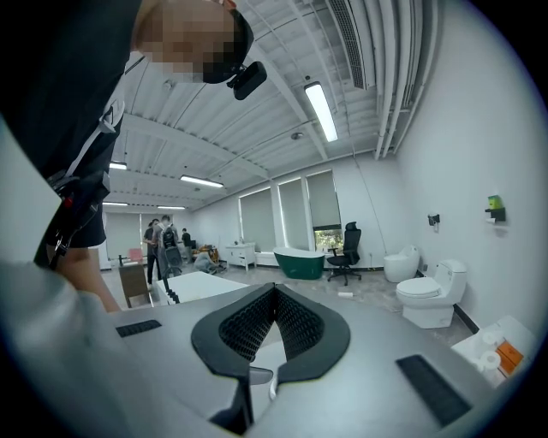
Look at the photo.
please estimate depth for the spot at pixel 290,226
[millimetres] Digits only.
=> 3619
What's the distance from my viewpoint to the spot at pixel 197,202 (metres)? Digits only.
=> 5.213
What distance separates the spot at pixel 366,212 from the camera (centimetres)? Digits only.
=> 250.8
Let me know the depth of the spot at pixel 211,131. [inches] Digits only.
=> 70.2
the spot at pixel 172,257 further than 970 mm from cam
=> Yes
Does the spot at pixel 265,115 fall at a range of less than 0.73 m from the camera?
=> No
